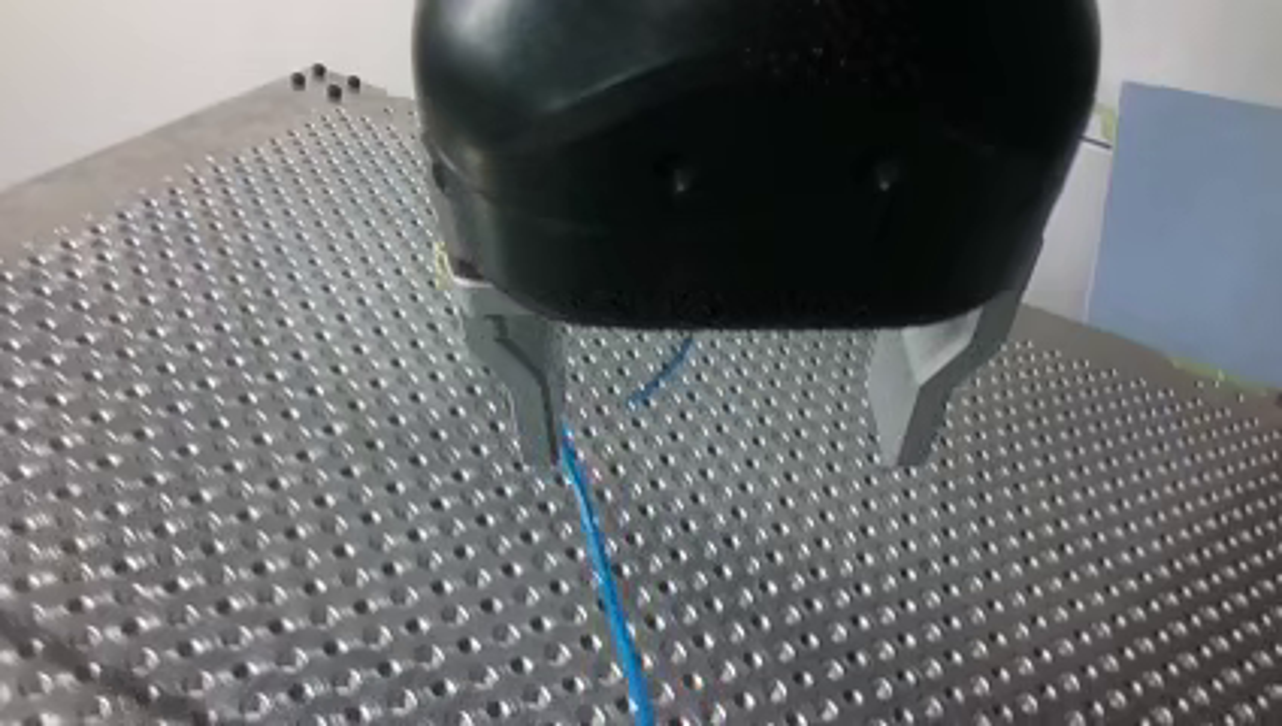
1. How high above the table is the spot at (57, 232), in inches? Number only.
0.0
